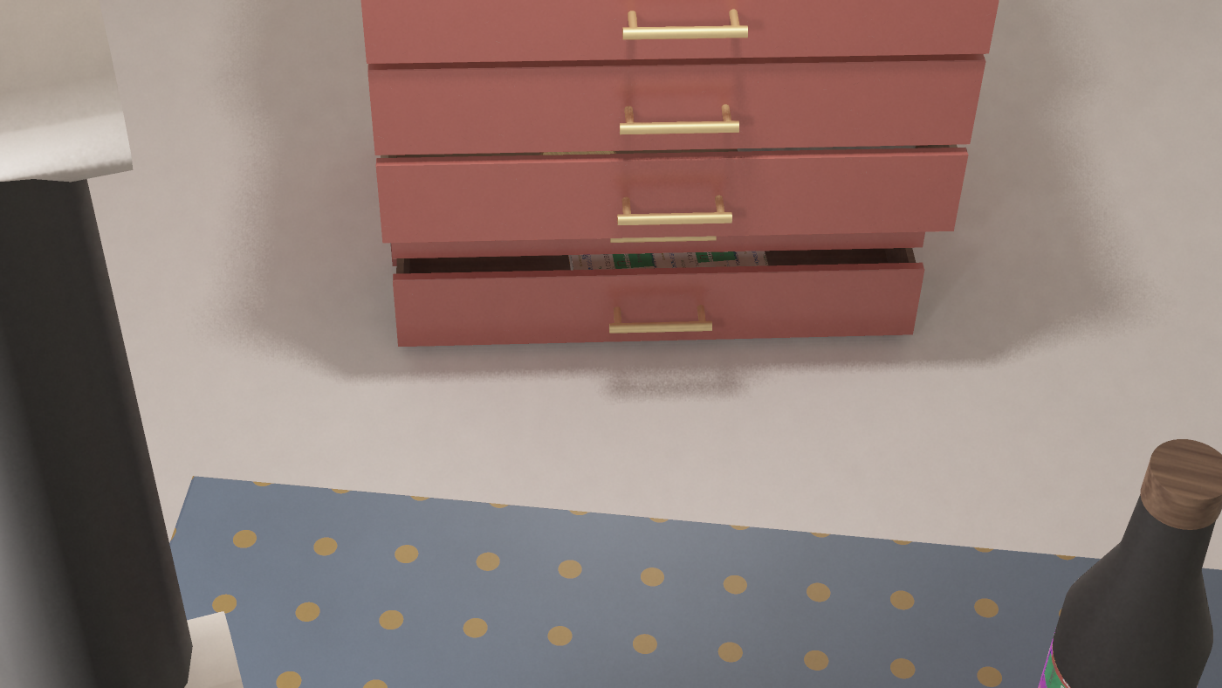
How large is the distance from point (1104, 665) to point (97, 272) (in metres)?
0.418

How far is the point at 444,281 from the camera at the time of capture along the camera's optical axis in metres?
2.076

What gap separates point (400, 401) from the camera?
209.5 centimetres

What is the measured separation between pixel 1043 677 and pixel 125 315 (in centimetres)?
157.7

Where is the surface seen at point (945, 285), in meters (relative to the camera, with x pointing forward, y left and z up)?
(2.246, -0.395, 0.069)

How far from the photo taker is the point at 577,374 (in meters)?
2.130

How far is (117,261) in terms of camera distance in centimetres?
224.9

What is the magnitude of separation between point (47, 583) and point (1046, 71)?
2.141m

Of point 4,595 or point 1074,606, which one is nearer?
point 4,595

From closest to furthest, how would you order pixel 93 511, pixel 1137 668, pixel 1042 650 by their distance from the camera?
pixel 93 511 → pixel 1137 668 → pixel 1042 650

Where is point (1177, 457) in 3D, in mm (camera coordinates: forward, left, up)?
(707, -210, -42)

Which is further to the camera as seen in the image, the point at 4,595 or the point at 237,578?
the point at 237,578

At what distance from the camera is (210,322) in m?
2.178

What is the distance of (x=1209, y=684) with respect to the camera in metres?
0.915

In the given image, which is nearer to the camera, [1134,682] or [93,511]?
[93,511]

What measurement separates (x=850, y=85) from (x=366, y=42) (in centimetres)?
46.1

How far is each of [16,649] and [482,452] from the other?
1.430 meters

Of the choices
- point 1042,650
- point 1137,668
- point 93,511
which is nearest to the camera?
point 93,511

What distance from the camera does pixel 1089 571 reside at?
766 mm

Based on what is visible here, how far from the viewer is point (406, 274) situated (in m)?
2.079

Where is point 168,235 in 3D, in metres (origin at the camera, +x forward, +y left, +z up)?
(2.284, 0.531, 0.130)

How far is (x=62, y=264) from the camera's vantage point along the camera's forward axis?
1.832 ft

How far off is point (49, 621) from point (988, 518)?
1.502 meters
